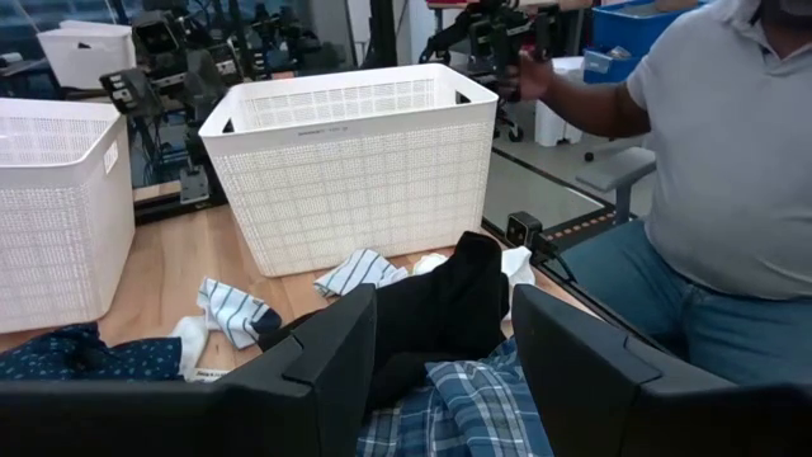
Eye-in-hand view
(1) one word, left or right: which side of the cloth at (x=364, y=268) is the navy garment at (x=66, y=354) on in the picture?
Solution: left
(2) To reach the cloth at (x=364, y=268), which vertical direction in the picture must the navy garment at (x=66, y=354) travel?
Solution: up
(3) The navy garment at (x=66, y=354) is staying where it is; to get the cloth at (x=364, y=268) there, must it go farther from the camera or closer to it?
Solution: closer
